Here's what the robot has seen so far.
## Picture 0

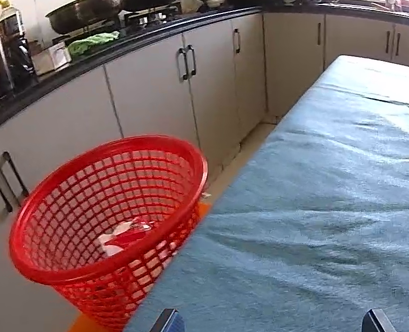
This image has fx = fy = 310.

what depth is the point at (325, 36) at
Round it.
1.5 meters
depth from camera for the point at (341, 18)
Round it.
1.4 meters
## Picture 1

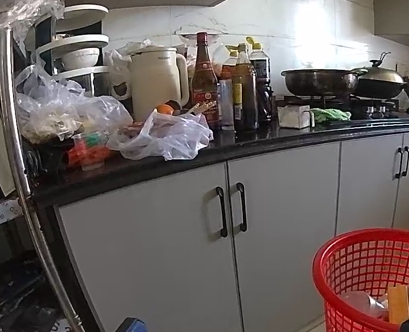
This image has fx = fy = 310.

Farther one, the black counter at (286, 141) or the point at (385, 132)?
the point at (385, 132)
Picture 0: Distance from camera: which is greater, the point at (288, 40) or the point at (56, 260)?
the point at (288, 40)
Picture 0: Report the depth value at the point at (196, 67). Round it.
1.2 meters
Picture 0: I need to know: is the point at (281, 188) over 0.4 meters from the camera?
no
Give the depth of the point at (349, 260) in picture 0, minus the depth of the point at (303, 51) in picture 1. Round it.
-1.2 meters
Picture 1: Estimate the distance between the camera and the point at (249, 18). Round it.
1.2 meters
